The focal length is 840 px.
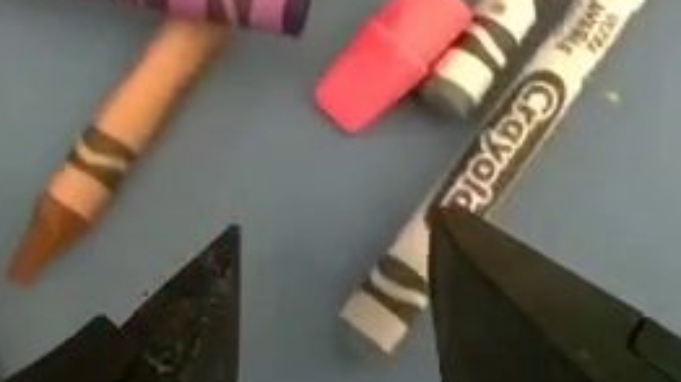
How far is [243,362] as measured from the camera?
12.0 centimetres

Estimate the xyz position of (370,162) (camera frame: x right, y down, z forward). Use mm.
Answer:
(4, -4, 126)

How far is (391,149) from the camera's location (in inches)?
4.98

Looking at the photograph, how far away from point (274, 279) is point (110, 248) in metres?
0.024

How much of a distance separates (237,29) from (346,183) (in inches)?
1.13

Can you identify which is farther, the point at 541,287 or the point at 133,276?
the point at 133,276

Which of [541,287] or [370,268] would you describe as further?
[370,268]

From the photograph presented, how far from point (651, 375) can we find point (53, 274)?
82 mm

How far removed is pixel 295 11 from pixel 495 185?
0.037 meters

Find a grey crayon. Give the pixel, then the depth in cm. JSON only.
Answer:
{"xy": [505, 139], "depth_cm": 12.1}

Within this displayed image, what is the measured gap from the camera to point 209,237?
122mm

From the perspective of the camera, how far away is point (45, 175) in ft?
0.397

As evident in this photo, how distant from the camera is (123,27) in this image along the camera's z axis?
12.5 centimetres

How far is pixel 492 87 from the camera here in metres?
0.129

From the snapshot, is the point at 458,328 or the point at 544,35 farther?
the point at 544,35

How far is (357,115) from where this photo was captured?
4.87 inches

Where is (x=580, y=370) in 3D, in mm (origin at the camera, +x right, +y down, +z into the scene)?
(19, 14, 71)

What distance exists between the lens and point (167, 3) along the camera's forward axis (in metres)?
0.114
